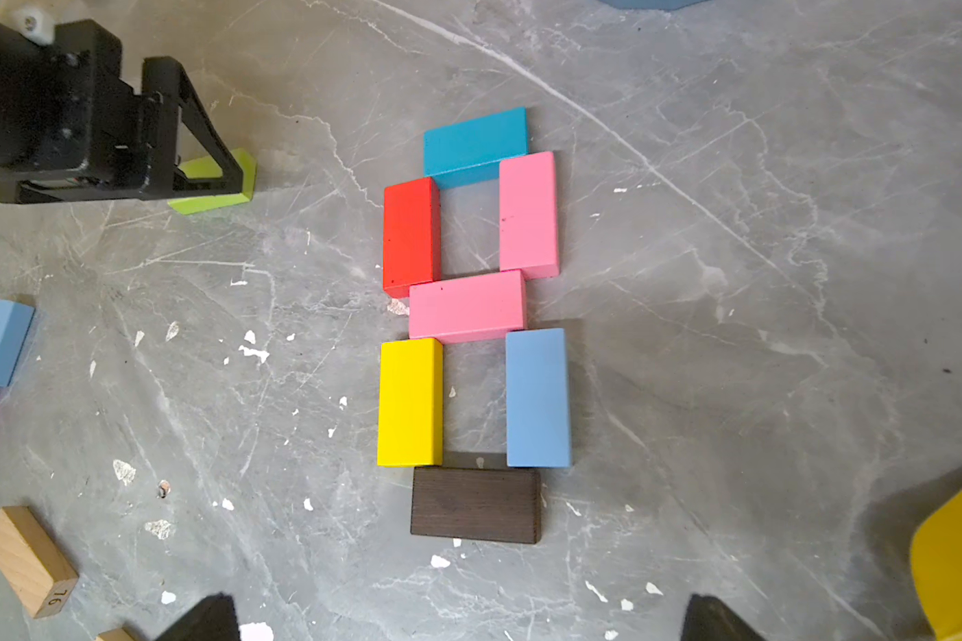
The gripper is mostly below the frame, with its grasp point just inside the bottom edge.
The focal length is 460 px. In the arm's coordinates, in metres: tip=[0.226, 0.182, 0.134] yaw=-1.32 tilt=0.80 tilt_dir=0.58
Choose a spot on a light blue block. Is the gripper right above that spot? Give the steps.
Light blue block: pixel (533, 347)
Spot straight below the gripper: (539, 557)
Offset right in the image ≈ 0.004 m
Offset up in the image ≈ 0.088 m
Image right, in the arm's axes = (cos(yaw), sin(yaw)) = (cos(-1.32), sin(-1.32)) = (0.248, -0.969)
Image up, in the arm's axes = (-sin(yaw), cos(yaw)) = (0.969, 0.248)
Move = offset right · image right + offset up · image up = 0.004 · (0.248, -0.969) + 0.088 · (0.969, 0.248) = (0.086, 0.018) m
Target = tip + move = (0.226, 0.182) + (0.086, 0.018) = (0.312, 0.200) m
Length of the move = √(0.086² + 0.018²) = 0.088 m
Lined up (within 0.02 m)? 0.088 ≥ 0.02, so no
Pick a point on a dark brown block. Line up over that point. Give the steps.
Dark brown block: pixel (478, 504)
Spot straight below the gripper: (539, 557)
Offset right in the image ≈ -0.023 m
Offset up in the image ≈ 0.021 m
Image right, in the arm's axes = (cos(yaw), sin(yaw)) = (cos(-1.32), sin(-1.32)) = (0.248, -0.969)
Image up, in the arm's axes = (-sin(yaw), cos(yaw)) = (0.969, 0.248)
Move = offset right · image right + offset up · image up = -0.023 · (0.248, -0.969) + 0.021 · (0.969, 0.248) = (0.015, 0.027) m
Target = tip + move = (0.226, 0.182) + (0.015, 0.027) = (0.241, 0.209) m
Length of the move = √(0.015² + 0.027²) = 0.031 m
Lined up to begin with (within 0.02 m)? 0.031 ≥ 0.02, so no
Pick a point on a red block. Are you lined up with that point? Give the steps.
Red block: pixel (410, 264)
Spot straight below the gripper: (539, 557)
Offset right in the image ≈ -0.059 m
Offset up in the image ≈ 0.137 m
Image right, in the arm's axes = (cos(yaw), sin(yaw)) = (cos(-1.32), sin(-1.32)) = (0.248, -0.969)
Image up, in the arm's axes = (-sin(yaw), cos(yaw)) = (0.969, 0.248)
Move = offset right · image right + offset up · image up = -0.059 · (0.248, -0.969) + 0.137 · (0.969, 0.248) = (0.118, 0.091) m
Target = tip + move = (0.226, 0.182) + (0.118, 0.091) = (0.344, 0.273) m
Length of the move = √(0.118² + 0.091²) = 0.149 m
Lined up (within 0.02 m)? 0.149 ≥ 0.02, so no
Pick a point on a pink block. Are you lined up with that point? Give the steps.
Pink block: pixel (460, 310)
Spot straight below the gripper: (539, 557)
Offset right in the image ≈ -0.032 m
Offset up in the image ≈ 0.109 m
Image right, in the arm's axes = (cos(yaw), sin(yaw)) = (cos(-1.32), sin(-1.32)) = (0.248, -0.969)
Image up, in the arm's axes = (-sin(yaw), cos(yaw)) = (0.969, 0.248)
Move = offset right · image right + offset up · image up = -0.032 · (0.248, -0.969) + 0.109 · (0.969, 0.248) = (0.098, 0.058) m
Target = tip + move = (0.226, 0.182) + (0.098, 0.058) = (0.324, 0.240) m
Length of the move = √(0.098² + 0.058²) = 0.114 m
Lined up (within 0.02 m)? 0.114 ≥ 0.02, so no
